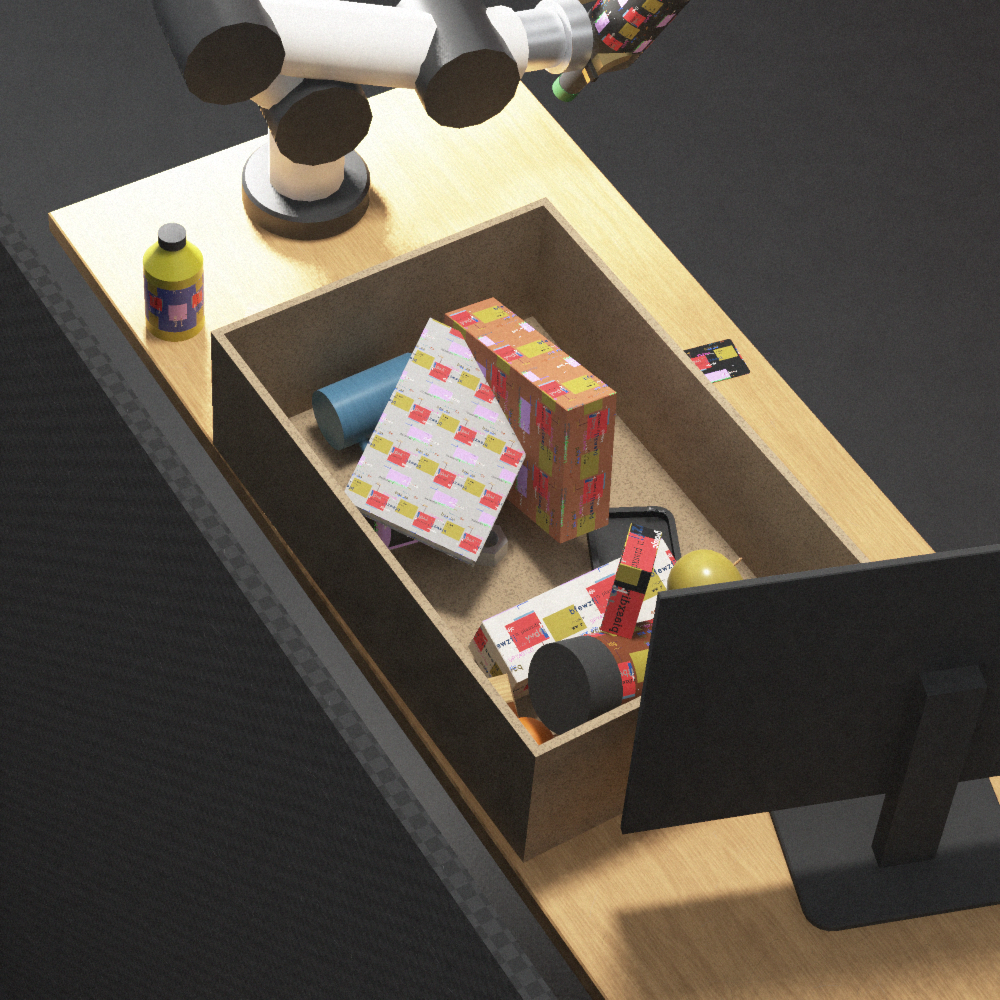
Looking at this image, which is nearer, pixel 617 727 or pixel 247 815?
pixel 247 815

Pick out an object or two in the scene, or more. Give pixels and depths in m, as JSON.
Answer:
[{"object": "box", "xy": [546, 419], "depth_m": 2.895}]

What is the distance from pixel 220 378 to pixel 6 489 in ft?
1.110

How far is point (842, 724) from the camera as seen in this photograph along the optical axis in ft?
8.645

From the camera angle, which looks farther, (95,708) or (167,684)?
(95,708)

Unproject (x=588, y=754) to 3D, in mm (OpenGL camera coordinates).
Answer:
(81, -232, -2702)

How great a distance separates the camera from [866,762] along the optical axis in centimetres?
269.2

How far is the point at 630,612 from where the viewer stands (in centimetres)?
276.5

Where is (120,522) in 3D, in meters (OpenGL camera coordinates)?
(-0.310, -0.018, -2.428)

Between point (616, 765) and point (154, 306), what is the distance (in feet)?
2.524

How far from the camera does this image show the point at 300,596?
162.34 inches

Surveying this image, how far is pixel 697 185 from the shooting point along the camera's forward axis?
4709 millimetres

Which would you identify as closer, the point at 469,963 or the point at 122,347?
the point at 469,963

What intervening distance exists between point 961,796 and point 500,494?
1.756 ft

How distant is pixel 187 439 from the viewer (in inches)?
169.24

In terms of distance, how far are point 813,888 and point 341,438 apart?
0.684 m

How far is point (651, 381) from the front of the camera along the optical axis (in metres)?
3.051

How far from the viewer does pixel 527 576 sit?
299.9 centimetres
